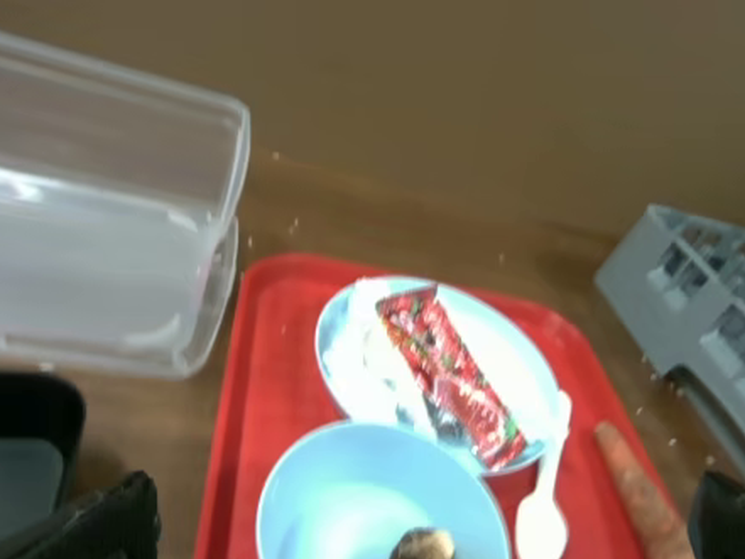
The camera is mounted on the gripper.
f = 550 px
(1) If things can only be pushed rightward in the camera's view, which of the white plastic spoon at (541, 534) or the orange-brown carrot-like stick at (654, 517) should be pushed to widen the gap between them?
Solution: the orange-brown carrot-like stick
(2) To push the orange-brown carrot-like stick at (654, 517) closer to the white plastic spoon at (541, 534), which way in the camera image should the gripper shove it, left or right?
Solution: left
